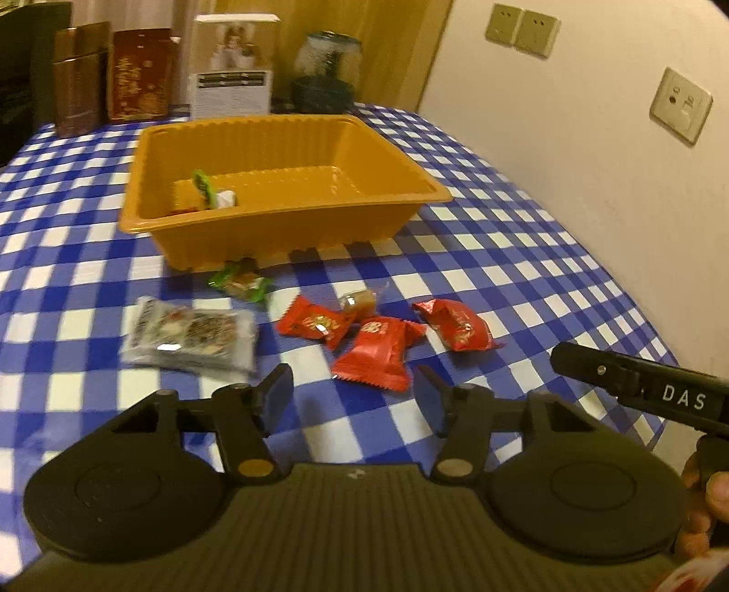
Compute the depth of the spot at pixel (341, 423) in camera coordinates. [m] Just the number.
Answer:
0.191
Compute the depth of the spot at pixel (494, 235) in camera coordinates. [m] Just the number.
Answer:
0.400
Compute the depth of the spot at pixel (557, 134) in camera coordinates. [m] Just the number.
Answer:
0.457
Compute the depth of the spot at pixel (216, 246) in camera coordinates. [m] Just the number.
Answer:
0.242
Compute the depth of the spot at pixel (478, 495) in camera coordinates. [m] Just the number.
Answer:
0.052
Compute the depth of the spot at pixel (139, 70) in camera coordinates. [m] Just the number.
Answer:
0.381
